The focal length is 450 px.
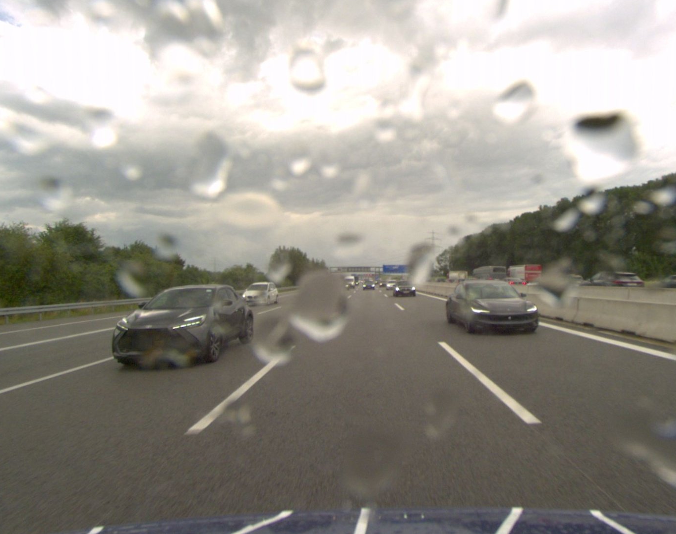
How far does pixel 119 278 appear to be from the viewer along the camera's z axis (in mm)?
49002

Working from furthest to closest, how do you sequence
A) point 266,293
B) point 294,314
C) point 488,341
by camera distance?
point 266,293, point 294,314, point 488,341

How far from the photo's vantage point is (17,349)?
13015 mm

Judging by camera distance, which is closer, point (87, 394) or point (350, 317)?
point (87, 394)

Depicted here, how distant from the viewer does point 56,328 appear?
19264 mm

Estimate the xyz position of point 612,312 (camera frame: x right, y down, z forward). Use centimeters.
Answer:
(745, 124, 1154)

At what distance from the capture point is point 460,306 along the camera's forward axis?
14505 mm

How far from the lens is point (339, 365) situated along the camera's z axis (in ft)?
28.3

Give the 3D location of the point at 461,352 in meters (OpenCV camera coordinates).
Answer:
(2.74, 1.87, 9.48)

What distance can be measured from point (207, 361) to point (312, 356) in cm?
229

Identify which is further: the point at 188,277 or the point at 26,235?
the point at 188,277

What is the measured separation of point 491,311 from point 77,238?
49.7 meters

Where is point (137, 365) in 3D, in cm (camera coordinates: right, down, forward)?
(-353, 178, 821)

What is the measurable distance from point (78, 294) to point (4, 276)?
9.12 metres

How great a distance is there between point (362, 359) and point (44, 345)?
1017 cm

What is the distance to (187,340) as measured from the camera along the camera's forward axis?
8.35 m

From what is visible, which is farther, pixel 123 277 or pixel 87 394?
pixel 123 277

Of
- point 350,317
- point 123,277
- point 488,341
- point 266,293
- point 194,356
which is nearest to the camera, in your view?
point 194,356

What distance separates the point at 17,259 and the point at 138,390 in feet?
112

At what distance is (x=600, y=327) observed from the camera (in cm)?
1192

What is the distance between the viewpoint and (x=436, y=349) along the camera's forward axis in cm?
1004

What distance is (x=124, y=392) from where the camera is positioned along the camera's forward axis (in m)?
7.28

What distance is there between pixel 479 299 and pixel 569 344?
4289 millimetres
